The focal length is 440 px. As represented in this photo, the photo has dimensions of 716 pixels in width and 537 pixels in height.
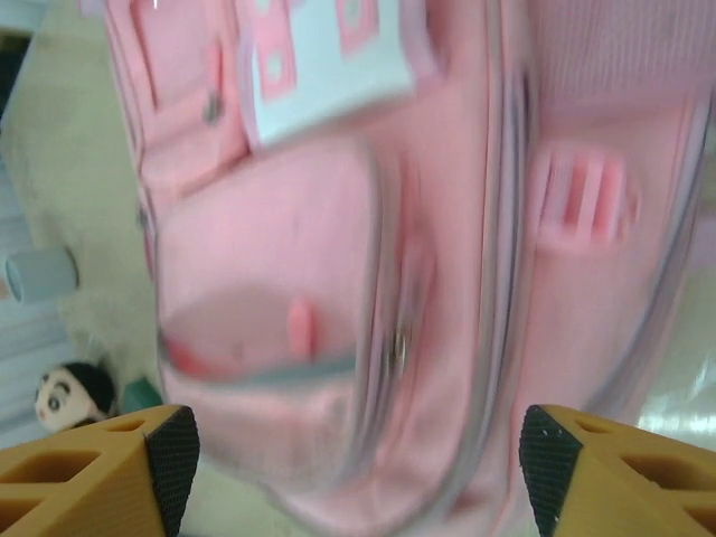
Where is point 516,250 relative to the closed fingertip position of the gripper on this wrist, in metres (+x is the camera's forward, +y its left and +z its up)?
(0.066, -0.058, 0.040)

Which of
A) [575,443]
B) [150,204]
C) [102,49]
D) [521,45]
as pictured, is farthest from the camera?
[102,49]

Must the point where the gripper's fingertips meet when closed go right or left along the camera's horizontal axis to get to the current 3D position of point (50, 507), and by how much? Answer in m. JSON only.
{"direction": "left", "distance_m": 0.040}

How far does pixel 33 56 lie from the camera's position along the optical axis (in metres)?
0.593

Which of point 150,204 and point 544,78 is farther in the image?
point 150,204

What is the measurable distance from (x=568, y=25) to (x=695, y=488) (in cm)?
14.1

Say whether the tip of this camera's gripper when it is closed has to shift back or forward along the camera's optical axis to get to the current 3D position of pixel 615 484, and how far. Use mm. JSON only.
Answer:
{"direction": "back", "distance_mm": 32}

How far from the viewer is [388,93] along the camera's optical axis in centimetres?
17.8

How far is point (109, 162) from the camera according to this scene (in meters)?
0.523

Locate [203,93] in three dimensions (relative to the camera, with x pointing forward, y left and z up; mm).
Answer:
(280, 97, 110)

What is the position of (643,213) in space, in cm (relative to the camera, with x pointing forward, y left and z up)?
(15.1, -10.0, 1.8)

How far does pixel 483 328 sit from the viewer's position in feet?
0.544

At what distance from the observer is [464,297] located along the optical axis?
0.169m

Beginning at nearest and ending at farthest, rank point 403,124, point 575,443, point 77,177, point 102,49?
point 575,443 → point 403,124 → point 102,49 → point 77,177

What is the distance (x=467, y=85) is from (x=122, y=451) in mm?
149

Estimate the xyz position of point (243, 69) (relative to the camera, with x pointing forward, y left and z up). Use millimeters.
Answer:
(246, 63, 110)

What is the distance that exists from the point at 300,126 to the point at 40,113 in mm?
604

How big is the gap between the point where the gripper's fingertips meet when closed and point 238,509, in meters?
0.511

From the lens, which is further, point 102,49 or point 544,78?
point 102,49

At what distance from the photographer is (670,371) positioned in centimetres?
20.9

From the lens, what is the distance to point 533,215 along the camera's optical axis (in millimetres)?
159

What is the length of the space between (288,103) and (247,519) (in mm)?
483

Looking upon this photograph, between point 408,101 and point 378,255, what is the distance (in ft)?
0.203

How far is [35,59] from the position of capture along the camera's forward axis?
0.590m

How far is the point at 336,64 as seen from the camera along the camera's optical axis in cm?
19.1

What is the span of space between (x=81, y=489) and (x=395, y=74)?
16.3 centimetres
